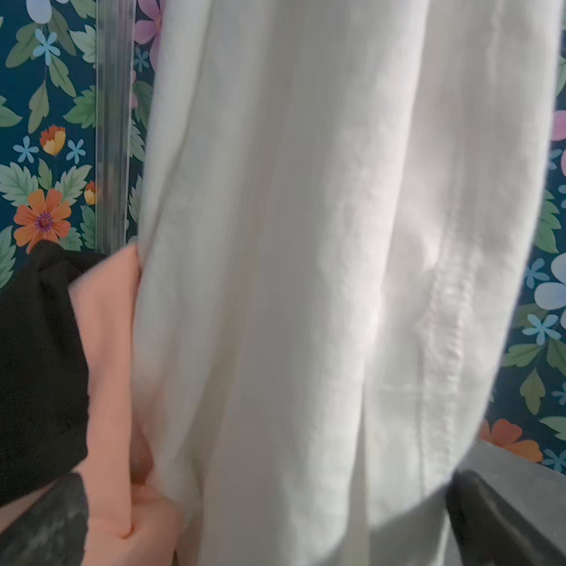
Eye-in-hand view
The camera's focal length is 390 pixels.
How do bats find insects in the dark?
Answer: Many bats make high-pitched calls and listen for the echoes that bounce back.
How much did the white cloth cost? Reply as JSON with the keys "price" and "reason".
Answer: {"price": null, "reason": "A photo of the cloth can't show what it cost."}
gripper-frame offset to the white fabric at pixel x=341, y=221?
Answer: right by 1.5 centimeters; up by 6.0 centimeters; forward by 1.6 centimeters
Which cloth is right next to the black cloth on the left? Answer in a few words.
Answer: the peach-pink cloth
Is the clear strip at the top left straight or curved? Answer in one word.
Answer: Straight
